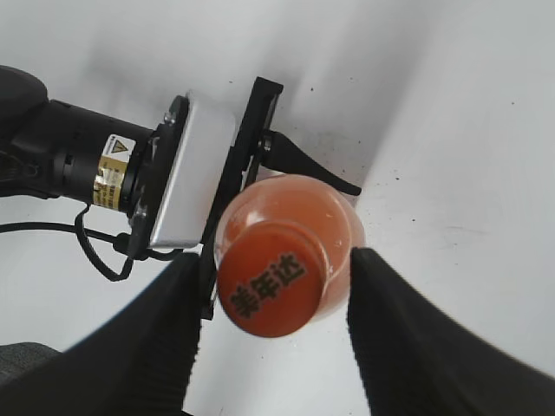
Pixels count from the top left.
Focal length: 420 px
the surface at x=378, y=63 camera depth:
32.8 cm
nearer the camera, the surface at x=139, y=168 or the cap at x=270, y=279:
The cap at x=270, y=279
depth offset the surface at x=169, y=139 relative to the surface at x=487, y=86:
-12.9 cm
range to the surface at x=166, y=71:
35.9 cm
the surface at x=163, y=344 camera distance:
8.6 cm
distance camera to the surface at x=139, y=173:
24.0 cm
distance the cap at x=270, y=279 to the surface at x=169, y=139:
10.2 cm
